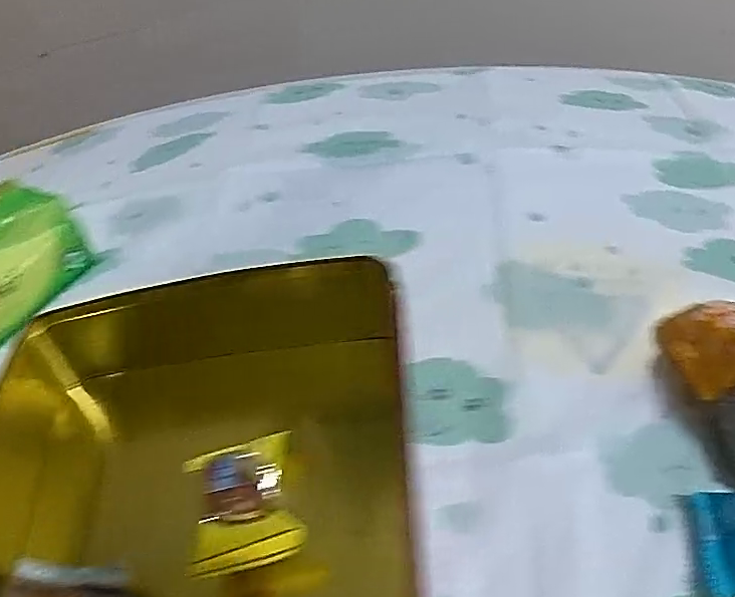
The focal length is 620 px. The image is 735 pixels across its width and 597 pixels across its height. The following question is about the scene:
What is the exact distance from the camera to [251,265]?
34.1 centimetres

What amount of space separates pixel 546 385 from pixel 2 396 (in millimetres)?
234

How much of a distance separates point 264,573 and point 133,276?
216 mm

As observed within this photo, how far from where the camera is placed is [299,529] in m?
0.194

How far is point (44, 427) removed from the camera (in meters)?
0.259

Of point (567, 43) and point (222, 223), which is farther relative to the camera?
point (567, 43)

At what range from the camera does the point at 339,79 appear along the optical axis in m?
0.538

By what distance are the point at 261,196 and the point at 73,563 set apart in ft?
0.828

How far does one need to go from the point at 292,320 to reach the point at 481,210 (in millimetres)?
139

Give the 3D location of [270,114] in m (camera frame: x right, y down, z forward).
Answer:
(-0.081, -0.155, 0.498)

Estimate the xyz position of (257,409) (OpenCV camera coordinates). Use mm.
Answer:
(-47, 46, 260)

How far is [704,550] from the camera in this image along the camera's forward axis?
6.99 inches

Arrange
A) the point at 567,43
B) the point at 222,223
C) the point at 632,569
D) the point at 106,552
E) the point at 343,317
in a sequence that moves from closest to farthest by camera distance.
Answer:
the point at 632,569
the point at 106,552
the point at 343,317
the point at 222,223
the point at 567,43

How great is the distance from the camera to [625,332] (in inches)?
10.49

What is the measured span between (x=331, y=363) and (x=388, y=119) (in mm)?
249

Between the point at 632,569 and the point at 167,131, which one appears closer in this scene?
the point at 632,569

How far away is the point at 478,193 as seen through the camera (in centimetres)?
36.4

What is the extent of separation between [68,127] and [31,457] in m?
1.202

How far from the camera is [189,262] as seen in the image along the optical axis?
354 mm

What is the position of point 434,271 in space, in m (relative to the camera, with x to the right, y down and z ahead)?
(0.033, -0.014, 0.314)

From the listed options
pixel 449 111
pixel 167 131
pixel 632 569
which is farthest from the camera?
pixel 167 131

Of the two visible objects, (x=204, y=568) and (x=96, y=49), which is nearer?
(x=204, y=568)

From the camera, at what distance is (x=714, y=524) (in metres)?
0.181
